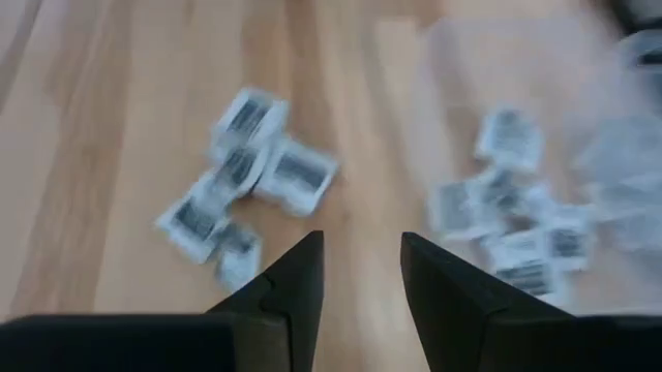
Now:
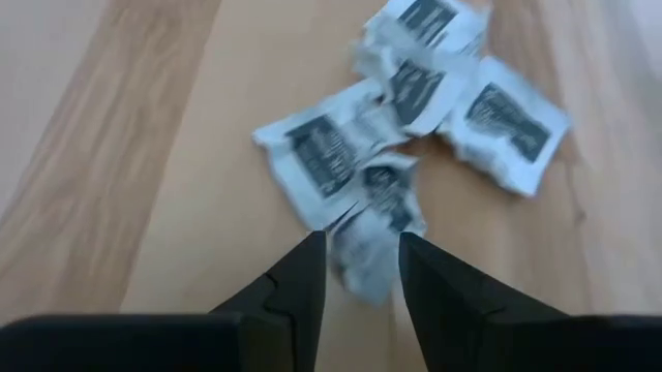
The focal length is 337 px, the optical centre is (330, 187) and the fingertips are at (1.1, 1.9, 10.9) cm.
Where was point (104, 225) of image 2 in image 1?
[74, 283]
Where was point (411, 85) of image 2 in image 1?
[239, 163]
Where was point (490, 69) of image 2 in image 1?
[284, 143]
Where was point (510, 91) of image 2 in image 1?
[297, 154]
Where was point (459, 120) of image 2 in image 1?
[268, 178]
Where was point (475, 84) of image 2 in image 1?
[276, 154]
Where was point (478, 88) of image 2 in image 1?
[278, 156]
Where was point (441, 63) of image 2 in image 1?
[257, 146]
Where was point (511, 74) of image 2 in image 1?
[297, 145]
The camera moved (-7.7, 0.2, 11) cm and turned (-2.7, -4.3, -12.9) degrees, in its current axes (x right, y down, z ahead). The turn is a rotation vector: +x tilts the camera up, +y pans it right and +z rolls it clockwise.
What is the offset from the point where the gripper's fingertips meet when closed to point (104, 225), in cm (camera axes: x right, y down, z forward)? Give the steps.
Same point in image 1: (74, 283)
Lens distortion: small
Without the rotation = (74, 283) rotated by (2.7, 4.3, 12.9) degrees = (101, 209)
Shift in y = 209 − 225 = -16 px
Pixels from centre = 209 − 187 = 22 px
Depth = (focal length × move down − pixels from centre × move ahead) ÷ shift = (337 × 0.2 − 22 × 11) ÷ (-16) = (67.4 − 242) ÷ (-16) = -174.6 ÷ (-16) = 10.9 cm
Right of the camera = (x − centre x) × depth ÷ focal length = (104 − 330) × 10.9 ÷ 337 = -7.3 cm
Down from the camera = (y − centre y) × depth ÷ focal length = (225 − 187) × 10.9 ÷ 337 = 1.2 cm
From the fingertips = (right, down, depth) − fingertips = (-7.3, 1.2, 10.9) − (1.1, 1.9, 10.9) = (-8.4, -0.7, 0.0) cm
Between the fingers? no
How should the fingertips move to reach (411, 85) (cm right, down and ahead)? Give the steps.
Same point in image 1: (239, 163)
Lens distortion: small
Without the rotation = (239, 163) rotated by (2.7, 4.3, 12.9) degrees = (274, 131)
Shift in x = 274 − 411 = -137 px
Pixels from centre = 274 − 330 = -56 px
Depth = (focal length × move right − pixels from centre × move ahead) ÷ shift = (337 × (-7.7) − (-56) × 11) ÷ (-137) = (-2594.9 − (-616)) ÷ (-137) = -1978.9 ÷ (-137) = 14.4 cm
Right of the camera = (x − centre x) × depth ÷ focal length = (411 − 330) × 14.4 ÷ 337 = 3.5 cm
Down from the camera = (y − centre y) × depth ÷ focal length = (85 − 187) × 14.4 ÷ 337 = -4.4 cm
From the fingertips = (right, down, depth) − fingertips = (3.5, -4.4, 14.4) − (1.1, 1.9, 10.9) = (2.4, -6.3, 3.5) cm
Between the fingers? no
